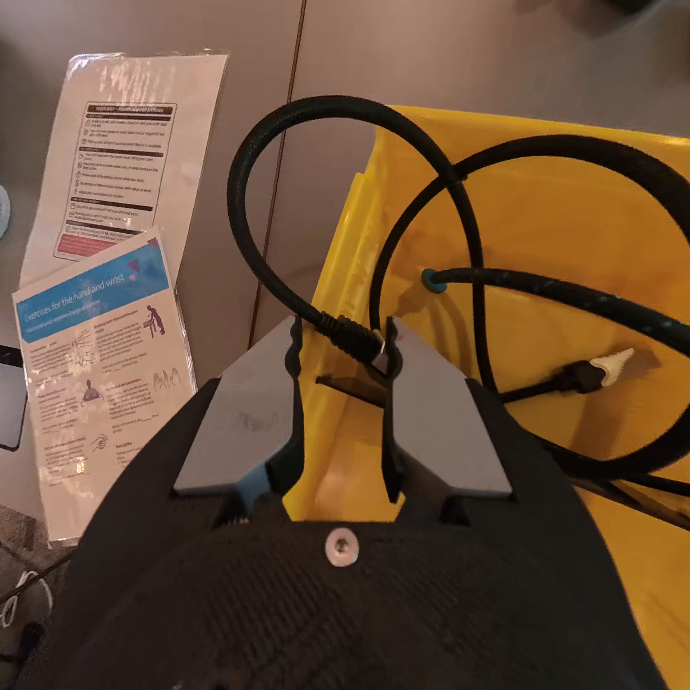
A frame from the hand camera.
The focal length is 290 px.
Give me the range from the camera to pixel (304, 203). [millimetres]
261 millimetres.
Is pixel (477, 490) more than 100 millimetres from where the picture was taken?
No.
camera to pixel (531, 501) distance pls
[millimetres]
60 millimetres.
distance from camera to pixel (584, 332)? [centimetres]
20.3 centimetres.
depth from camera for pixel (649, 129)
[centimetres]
20.3 centimetres.
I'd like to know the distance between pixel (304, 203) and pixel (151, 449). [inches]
9.6 inches.
